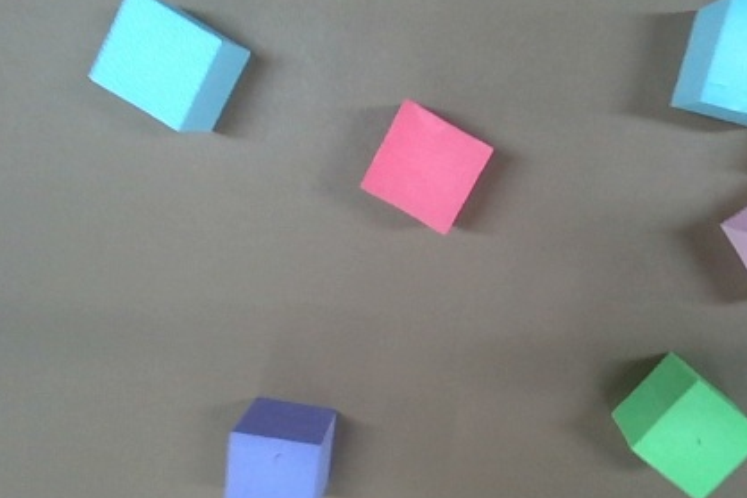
1. Cropping slivers off the image's lower edge, which object is lost sooner, the green block at (678,422) or the pink block at (428,165)?
The green block
2. From the camera's perspective, is 'to the left of the pink block at (428,165)' a wrong description of where the green block at (678,422) is?
Yes
3. The arm sets a ruler down so it separates the pink block at (428,165) from the green block at (678,422). Which side of the ruler is the green block at (678,422) on in the image, left or right?
Right
